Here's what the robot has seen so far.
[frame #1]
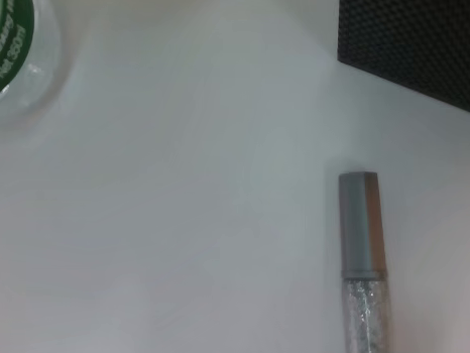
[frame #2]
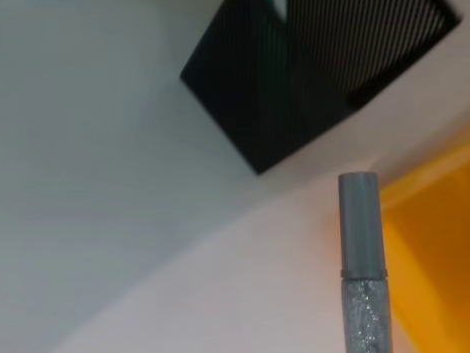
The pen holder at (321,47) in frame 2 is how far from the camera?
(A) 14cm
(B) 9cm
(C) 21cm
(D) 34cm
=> D
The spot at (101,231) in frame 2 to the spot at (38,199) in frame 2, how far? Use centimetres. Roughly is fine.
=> 3cm
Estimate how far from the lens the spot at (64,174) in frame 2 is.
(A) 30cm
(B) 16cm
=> A
